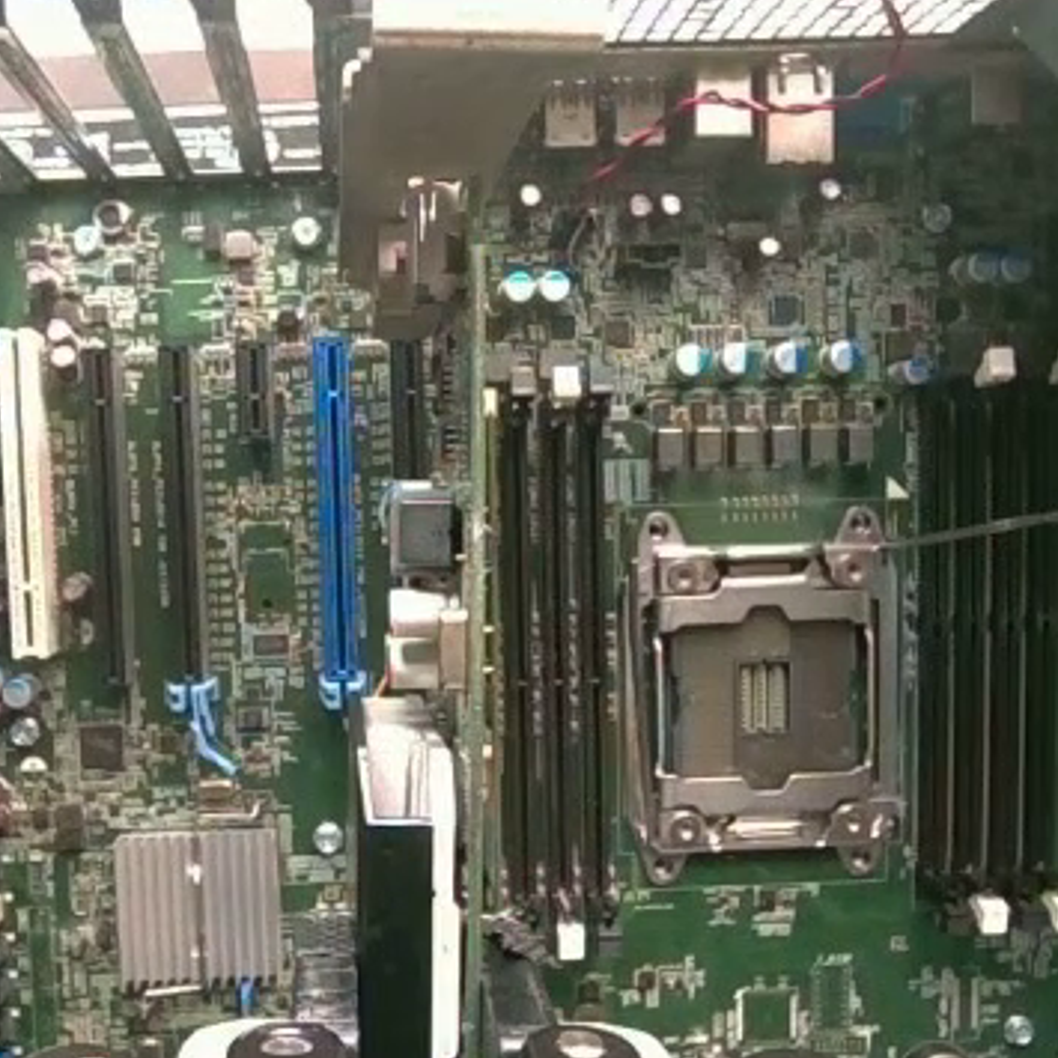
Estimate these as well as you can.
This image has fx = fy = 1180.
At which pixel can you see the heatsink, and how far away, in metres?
column 198, row 907, 0.323 m
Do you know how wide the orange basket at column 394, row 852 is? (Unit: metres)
orange basket not found
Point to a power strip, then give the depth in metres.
no power strip in view
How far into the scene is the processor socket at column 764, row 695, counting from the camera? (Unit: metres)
~0.323 m
